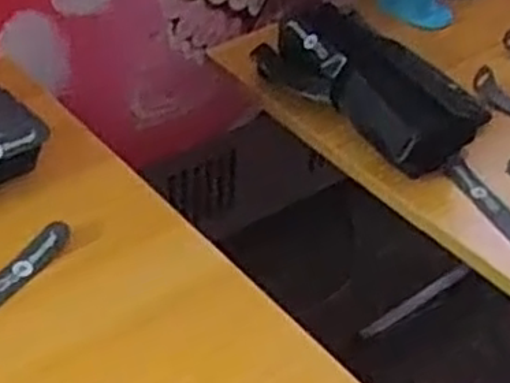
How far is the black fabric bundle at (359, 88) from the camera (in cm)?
75.3
